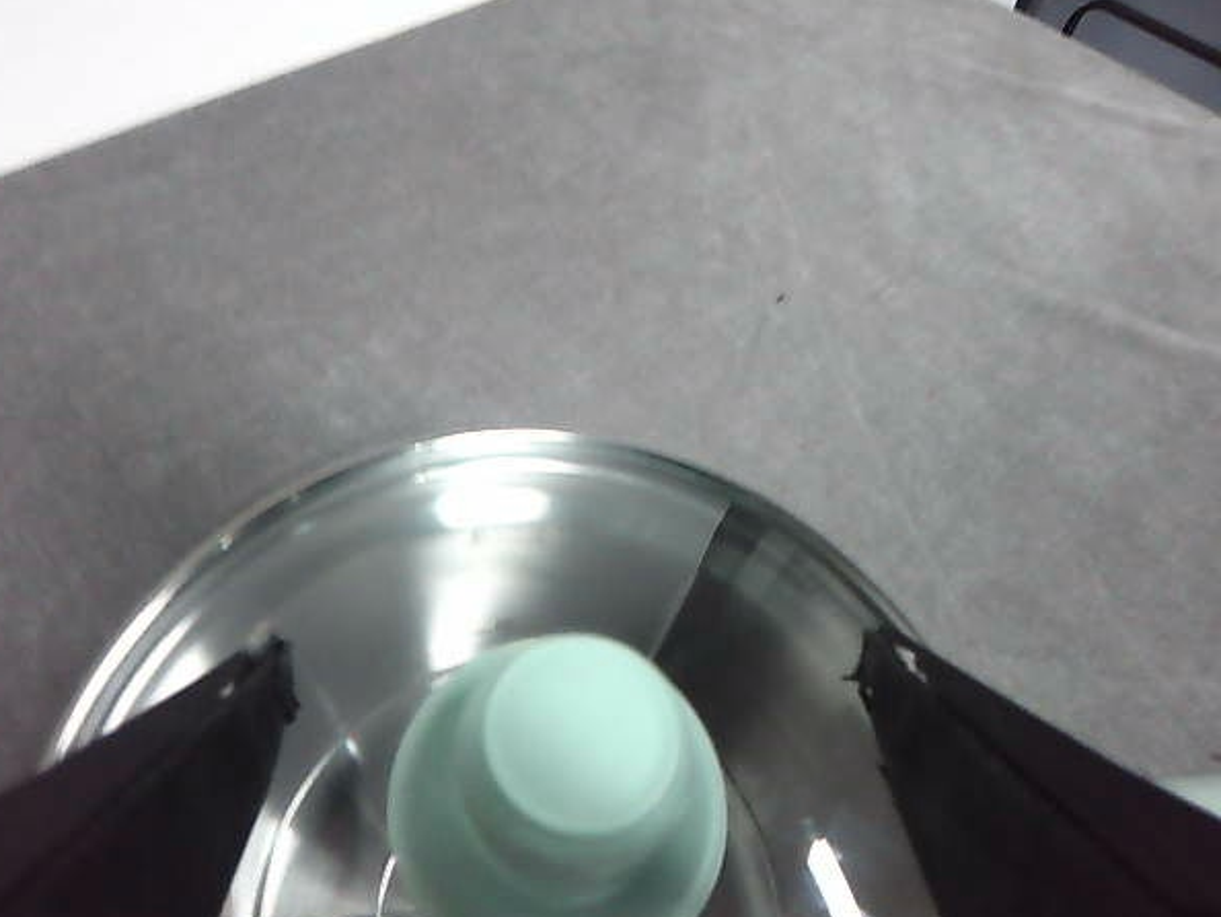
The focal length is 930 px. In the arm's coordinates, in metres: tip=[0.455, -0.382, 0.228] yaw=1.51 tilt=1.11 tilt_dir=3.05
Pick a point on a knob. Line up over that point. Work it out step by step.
Knob: pixel (558, 780)
Where the gripper would land: (584, 676)
Gap right in the picture ≈ -0.003 m
Gap up in the picture ≈ -0.013 m
Picture right, in the arm's axes = (cos(yaw), sin(yaw)) = (cos(1.51), sin(1.51)) = (0.061, 0.998)
Picture up, in the arm's axes = (-sin(yaw), cos(yaw)) = (-0.998, 0.061)
Move = gap right * picture right + gap up * picture up = -0.003 * (0.061, 0.998) + (-0.013) * (-0.998, 0.061) = (0.013, -0.004) m
Target = tip + move = (0.455, -0.382) + (0.013, -0.004) = (0.468, -0.386) m
Distance to move = sqrt(0.013^2 + (-0.004)^2) = 0.014 m
Already lined up (within 0.02 m)? 0.014 < 0.02, so yes
